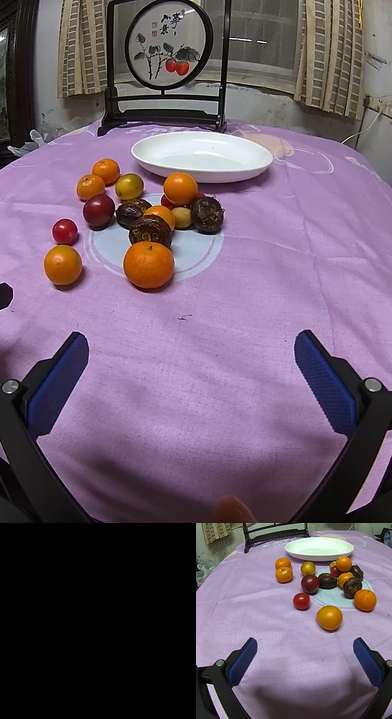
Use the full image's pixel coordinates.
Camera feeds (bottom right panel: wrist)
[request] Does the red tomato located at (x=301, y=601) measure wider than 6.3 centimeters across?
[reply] No.
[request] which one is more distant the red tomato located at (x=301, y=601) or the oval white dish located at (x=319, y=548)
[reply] oval white dish
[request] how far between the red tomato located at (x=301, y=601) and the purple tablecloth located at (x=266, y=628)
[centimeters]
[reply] 7.6
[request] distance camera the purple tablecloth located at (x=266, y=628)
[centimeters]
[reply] 18.9
